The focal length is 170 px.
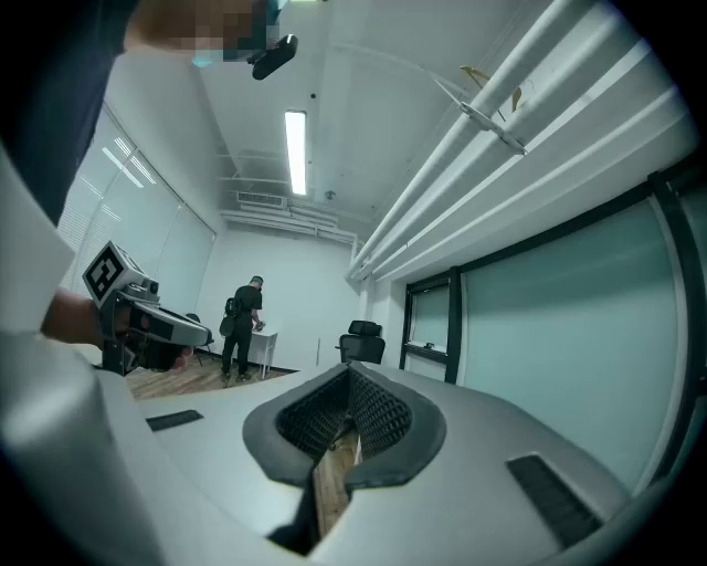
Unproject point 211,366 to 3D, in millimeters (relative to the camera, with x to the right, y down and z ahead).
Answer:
(-2341, 1469, 2115)

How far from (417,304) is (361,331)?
3.014 feet

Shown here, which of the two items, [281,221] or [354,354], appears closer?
[354,354]

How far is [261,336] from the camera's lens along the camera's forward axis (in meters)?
2.808

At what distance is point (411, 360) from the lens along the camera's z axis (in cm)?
211.4

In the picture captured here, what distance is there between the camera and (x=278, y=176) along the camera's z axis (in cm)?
264.7

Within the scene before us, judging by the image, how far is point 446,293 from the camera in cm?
172.6

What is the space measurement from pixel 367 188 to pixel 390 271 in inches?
59.06

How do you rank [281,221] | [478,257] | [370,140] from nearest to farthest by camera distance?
[478,257] < [370,140] < [281,221]

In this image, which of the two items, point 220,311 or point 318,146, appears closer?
point 318,146

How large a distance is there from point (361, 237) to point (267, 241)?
200.2 centimetres

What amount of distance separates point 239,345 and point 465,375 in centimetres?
291.4

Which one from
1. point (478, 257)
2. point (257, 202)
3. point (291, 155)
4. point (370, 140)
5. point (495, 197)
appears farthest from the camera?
point (257, 202)

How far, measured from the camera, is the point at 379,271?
9.181ft

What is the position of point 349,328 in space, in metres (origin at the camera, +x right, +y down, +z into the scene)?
(-0.027, 0.603, 1.955)

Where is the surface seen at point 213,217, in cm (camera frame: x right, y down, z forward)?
(-264.9, -117.6, 257.2)

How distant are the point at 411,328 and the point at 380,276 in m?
1.096

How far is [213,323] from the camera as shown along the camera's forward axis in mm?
2608

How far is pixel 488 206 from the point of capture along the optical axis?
92.9cm

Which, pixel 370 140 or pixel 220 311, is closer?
pixel 370 140

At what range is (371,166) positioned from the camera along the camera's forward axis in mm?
2253

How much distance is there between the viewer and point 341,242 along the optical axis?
3689mm

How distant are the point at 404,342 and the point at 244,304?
2.424 m
